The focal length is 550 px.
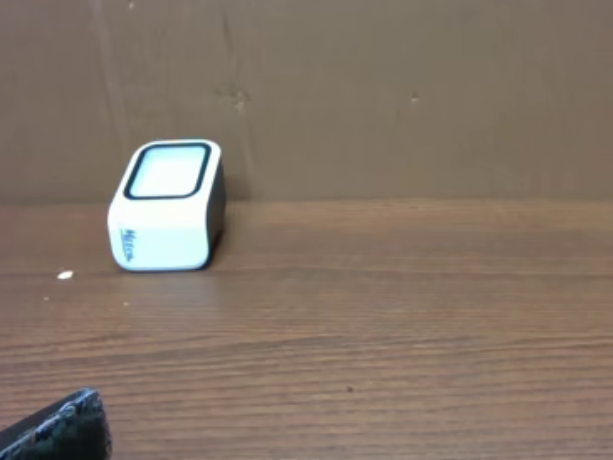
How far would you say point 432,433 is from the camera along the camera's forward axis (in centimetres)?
32.0

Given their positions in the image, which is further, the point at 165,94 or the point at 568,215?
the point at 165,94

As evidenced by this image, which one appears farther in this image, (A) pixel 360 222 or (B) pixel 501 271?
(A) pixel 360 222

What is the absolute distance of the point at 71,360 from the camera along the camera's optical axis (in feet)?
1.38

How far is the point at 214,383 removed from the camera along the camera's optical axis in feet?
1.25

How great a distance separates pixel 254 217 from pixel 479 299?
0.28 meters

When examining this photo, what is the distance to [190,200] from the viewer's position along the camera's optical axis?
1.673ft

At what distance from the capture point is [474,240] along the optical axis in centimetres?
52.8

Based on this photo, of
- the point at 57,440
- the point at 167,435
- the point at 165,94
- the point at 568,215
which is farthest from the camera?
the point at 165,94

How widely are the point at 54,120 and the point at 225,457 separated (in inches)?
19.42

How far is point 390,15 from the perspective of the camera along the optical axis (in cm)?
55.2

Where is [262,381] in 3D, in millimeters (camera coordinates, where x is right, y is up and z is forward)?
(-28, -103, 377)

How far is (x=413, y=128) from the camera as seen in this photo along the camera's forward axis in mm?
600

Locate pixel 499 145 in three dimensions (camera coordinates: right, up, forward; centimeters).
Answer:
(21.8, 9.6, 59.3)

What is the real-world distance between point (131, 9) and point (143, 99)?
96 mm

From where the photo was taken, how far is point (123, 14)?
59.6 cm

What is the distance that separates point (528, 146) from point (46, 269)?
51.4 centimetres

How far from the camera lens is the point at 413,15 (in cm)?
54.8

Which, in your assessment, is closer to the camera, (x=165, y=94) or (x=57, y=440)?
(x=57, y=440)

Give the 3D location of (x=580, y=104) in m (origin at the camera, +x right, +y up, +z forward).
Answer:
(0.297, 0.136, 0.559)

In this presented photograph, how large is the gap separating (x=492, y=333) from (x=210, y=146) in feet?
1.09

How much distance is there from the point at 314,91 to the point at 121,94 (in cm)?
21.9

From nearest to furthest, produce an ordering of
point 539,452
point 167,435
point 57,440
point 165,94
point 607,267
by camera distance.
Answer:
point 57,440 → point 539,452 → point 167,435 → point 607,267 → point 165,94
